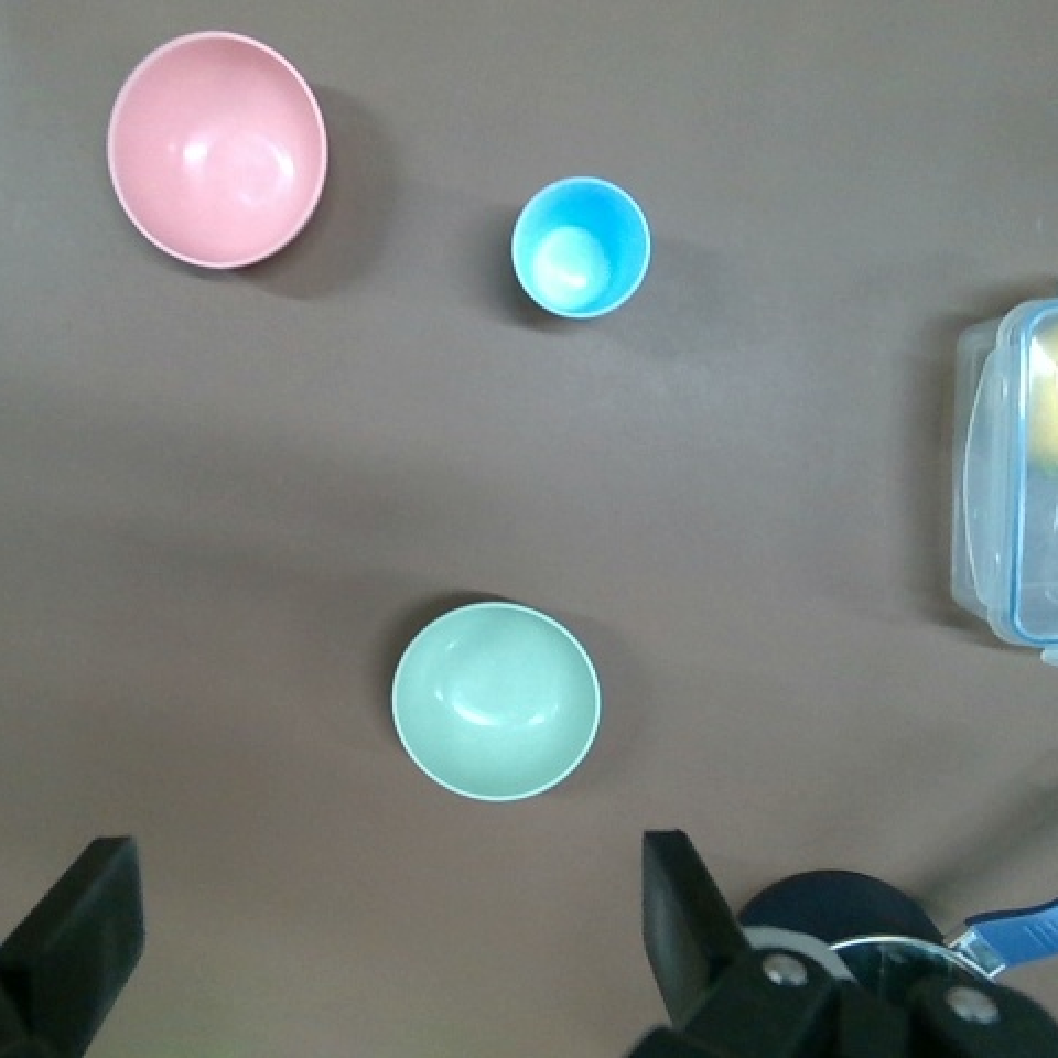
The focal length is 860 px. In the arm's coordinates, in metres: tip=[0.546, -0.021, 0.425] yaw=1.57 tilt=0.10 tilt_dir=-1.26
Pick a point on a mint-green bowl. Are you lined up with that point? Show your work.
Mint-green bowl: at (497, 695)
Going straight down, the gripper lands at: (489, 526)
Error right in the image ~ 0.005 m
Error up in the image ~ -0.117 m
Image right, in the arm's axes = (cos(yaw), sin(yaw)) = (cos(1.57), sin(1.57)) = (0.001, 1.000)
Image up, in the arm's axes = (-sin(yaw), cos(yaw)) = (-1.000, 0.001)
Move = error right * image right + error up * image up = 0.005 * (0.001, 1.000) + (-0.117) * (-1.000, 0.001) = (0.117, 0.005) m
Target = tip + move = (0.546, -0.021) + (0.117, 0.005) = (0.663, -0.016) m
Distance to move = sqrt(0.117**2 + 0.005**2) = 0.117 m
Lined up (within 0.02 m)? 0.117 >= 0.02, so no
